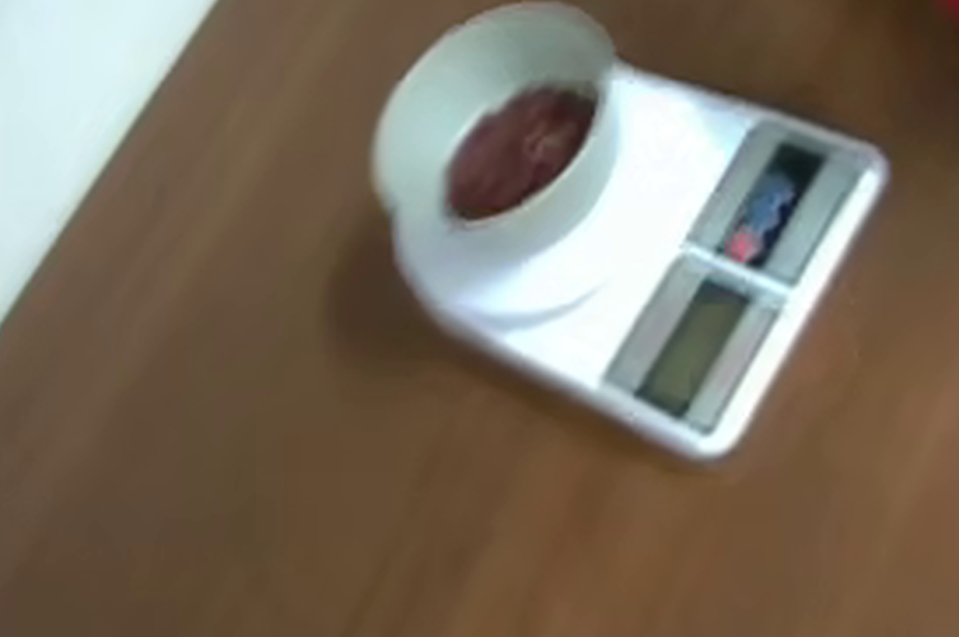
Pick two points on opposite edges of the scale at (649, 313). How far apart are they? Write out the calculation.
Physical size: about 15.8 cm
Edges: (550, 382), (704, 91)
Size in pixels = sqrt((704 - 550)^2 + (382 - 91)^2) = 329 px
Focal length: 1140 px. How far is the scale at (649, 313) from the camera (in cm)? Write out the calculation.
Depth = focal length * physical size / size in pixels = 1140 * 15.8 / 329 = 54.7 cm
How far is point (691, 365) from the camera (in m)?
0.489
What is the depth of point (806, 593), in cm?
44.0
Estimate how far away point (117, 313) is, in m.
0.713
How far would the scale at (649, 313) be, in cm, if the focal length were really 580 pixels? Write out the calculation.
Depth = focal length * physical size / size in pixels = 580 * 15.8 / 329 = 27.9 cm
